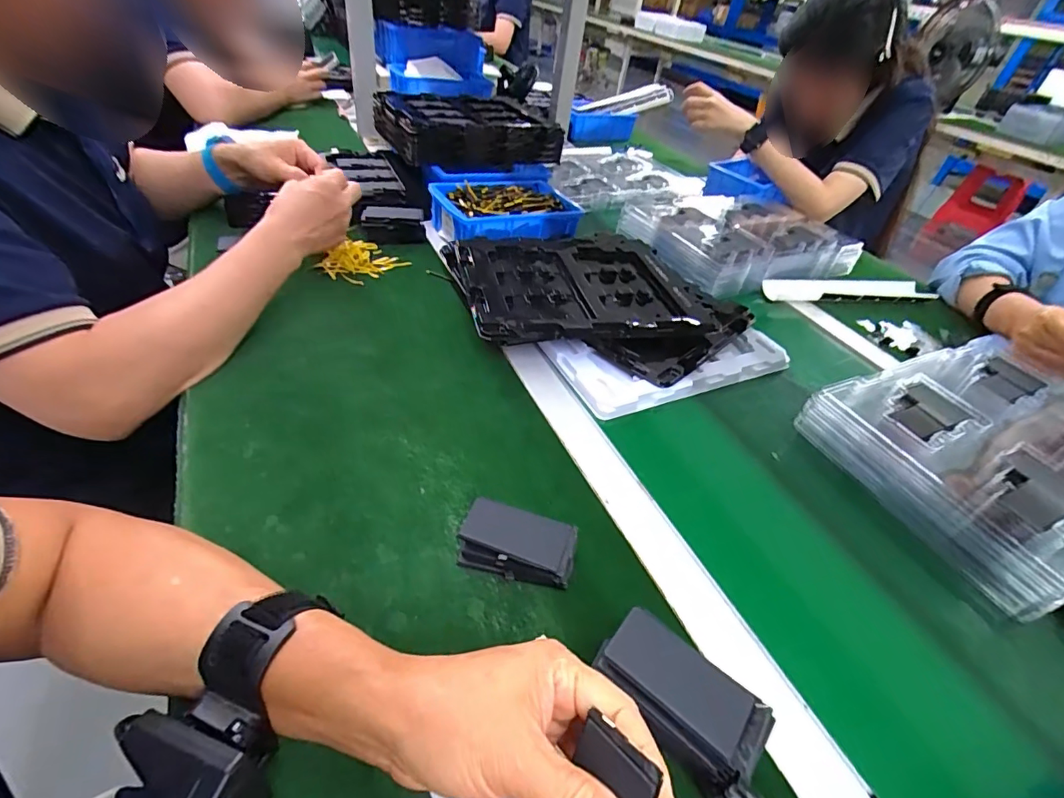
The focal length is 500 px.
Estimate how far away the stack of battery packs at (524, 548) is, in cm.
35.6
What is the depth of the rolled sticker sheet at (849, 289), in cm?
77.2
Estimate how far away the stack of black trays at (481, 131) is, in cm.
86.5
